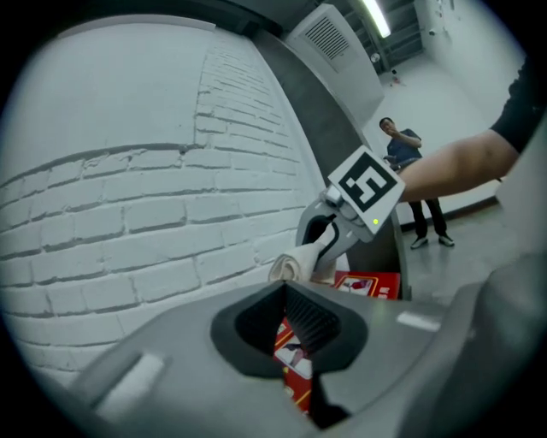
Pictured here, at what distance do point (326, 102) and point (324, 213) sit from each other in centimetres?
55.2

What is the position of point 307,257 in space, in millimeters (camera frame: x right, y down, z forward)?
(41, 58, 174)

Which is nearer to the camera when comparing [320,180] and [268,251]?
[268,251]

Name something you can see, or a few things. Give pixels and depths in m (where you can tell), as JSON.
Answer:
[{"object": "person", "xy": [410, 184]}, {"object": "box", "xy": [367, 285], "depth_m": 0.209}]

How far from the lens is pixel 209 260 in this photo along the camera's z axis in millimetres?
233

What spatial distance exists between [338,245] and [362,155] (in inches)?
4.93

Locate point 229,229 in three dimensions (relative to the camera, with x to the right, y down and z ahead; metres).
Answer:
(-0.107, 0.028, 0.273)

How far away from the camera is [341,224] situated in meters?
0.18

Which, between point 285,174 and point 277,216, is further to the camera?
point 285,174

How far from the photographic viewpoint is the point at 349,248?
170 millimetres

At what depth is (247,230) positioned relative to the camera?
30.0 cm

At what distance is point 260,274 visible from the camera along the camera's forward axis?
289 mm

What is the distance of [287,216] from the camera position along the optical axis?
0.39 meters

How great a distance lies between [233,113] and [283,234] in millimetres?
441

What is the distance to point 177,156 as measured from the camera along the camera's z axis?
23.2 cm

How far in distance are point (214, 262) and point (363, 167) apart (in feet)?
0.96

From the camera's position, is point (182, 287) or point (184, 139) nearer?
point (182, 287)

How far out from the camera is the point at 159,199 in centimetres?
19.7
